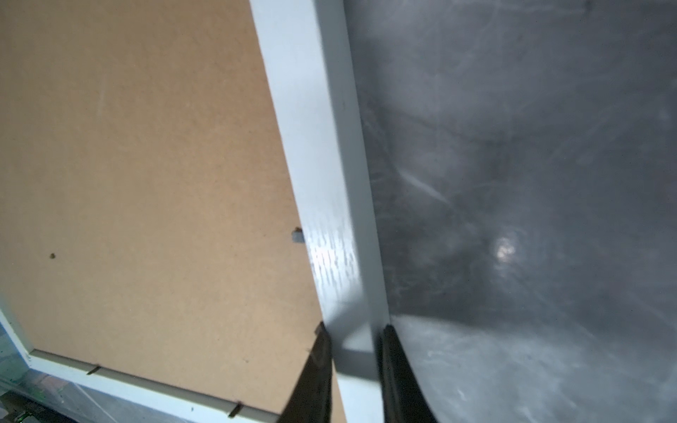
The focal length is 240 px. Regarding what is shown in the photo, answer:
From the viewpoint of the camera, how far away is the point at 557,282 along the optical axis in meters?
0.081

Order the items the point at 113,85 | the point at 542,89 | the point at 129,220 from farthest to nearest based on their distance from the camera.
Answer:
1. the point at 129,220
2. the point at 113,85
3. the point at 542,89

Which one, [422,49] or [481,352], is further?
[481,352]

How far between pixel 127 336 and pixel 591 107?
10.41 inches

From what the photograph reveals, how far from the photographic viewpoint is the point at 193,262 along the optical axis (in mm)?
116

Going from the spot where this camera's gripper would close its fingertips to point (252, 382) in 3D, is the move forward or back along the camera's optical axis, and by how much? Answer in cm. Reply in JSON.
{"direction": "forward", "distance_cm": 4.0}

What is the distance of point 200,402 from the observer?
6.11 inches

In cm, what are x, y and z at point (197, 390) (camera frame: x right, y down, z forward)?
(-10.5, 11.5, 15.6)

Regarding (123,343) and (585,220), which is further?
(123,343)

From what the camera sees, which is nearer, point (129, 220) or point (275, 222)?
point (275, 222)

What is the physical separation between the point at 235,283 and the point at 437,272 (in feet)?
0.302

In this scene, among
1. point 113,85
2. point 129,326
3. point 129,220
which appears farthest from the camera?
point 129,326

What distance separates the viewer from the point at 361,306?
0.265ft

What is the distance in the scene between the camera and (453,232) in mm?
87

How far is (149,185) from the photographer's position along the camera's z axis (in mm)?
107

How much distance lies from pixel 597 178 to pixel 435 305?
0.067 m

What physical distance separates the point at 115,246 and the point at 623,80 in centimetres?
22.0

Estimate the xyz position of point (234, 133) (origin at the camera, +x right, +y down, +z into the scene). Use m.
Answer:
(-0.047, -0.026, 0.092)

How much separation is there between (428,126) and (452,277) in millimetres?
54

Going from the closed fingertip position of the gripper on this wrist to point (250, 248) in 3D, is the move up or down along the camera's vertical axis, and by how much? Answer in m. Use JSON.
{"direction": "up", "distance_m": 0.032}

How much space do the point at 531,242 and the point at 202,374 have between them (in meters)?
0.190

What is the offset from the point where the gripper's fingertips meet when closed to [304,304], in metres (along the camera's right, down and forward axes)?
(-0.022, -0.008, 0.013)

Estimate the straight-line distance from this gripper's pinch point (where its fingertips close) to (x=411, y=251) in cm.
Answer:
4.1

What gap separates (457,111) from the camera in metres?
0.076

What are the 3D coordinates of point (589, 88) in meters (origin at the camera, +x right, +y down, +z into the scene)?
(0.064, -0.030, 0.065)

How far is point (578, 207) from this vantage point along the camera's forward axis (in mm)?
73

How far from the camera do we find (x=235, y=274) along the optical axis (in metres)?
0.111
